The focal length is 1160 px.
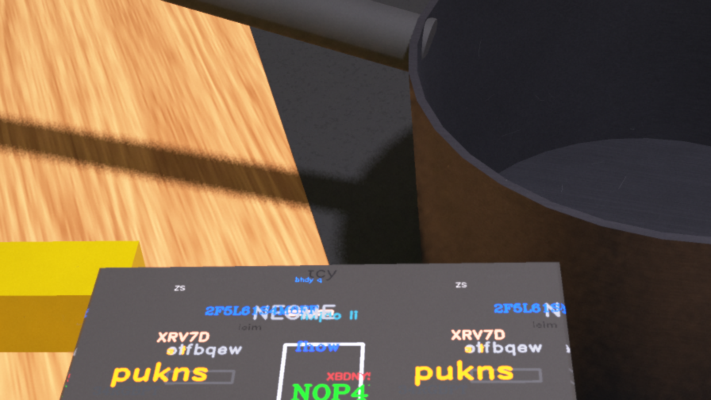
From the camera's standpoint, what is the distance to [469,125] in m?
0.50

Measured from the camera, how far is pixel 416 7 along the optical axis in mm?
657

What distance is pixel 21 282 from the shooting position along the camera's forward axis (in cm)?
45.9

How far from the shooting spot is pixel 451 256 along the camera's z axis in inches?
16.14

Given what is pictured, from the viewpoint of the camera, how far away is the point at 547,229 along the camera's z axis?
1.161ft

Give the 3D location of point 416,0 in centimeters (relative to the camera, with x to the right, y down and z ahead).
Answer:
(3.5, -11.4, 66.3)

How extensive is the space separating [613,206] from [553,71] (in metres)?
0.07

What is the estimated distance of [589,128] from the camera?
0.54 m

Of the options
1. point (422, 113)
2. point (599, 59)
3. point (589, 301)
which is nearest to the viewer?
point (589, 301)

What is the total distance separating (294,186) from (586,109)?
14.0 cm

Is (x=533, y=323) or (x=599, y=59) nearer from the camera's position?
(x=533, y=323)

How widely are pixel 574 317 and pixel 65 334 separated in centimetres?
21.0

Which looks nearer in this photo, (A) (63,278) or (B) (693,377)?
(B) (693,377)

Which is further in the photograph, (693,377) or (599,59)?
(599,59)

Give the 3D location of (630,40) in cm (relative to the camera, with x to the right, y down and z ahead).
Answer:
(12.2, -7.0, 51.6)

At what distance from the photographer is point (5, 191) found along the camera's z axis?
55.6 cm

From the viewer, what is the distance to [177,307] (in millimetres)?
254

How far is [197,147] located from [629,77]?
20.9 centimetres

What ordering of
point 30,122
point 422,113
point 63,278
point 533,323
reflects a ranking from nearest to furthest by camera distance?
point 533,323, point 422,113, point 63,278, point 30,122

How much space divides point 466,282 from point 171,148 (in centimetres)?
34.2

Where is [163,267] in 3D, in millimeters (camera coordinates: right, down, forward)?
(-44, 15, 264)

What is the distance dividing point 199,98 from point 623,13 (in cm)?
22.2

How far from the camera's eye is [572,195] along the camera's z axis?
52.1cm
